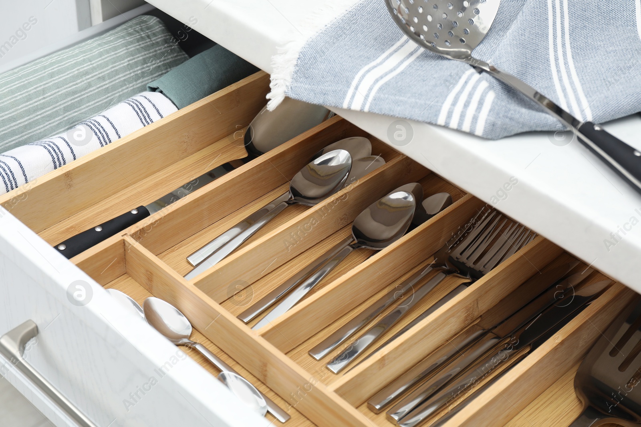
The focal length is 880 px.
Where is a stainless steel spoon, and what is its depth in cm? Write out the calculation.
Position in the image: (345, 144)
Opposite edges: (189, 261), (370, 144)
Apparent span = sqrt((370 - 189)**2 + (261 - 144)**2) = 216 px
Physical span ~ 17.7 cm
Depth = focal length * physical span / apparent span = 880 * 17.7 / 216 = 72.1 cm
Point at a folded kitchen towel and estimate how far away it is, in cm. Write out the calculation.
Position in the image: (202, 75)
Opposite edges: (148, 89), (246, 61)
Apparent span = sqrt((246 - 148)**2 + (89 - 61)**2) = 102 px
Physical span ~ 9.2 cm
Depth = focal length * physical span / apparent span = 880 * 9.2 / 102 = 79.4 cm
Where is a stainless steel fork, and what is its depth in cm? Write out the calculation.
Position in the image: (450, 262)
Opposite edges: (327, 365), (515, 223)
Apparent span = sqrt((515 - 327)**2 + (365 - 223)**2) = 236 px
Physical span ~ 18.9 cm
Depth = focal length * physical span / apparent span = 880 * 18.9 / 236 = 70.5 cm
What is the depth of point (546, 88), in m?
0.603
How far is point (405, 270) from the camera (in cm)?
70.4
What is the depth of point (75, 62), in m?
0.783
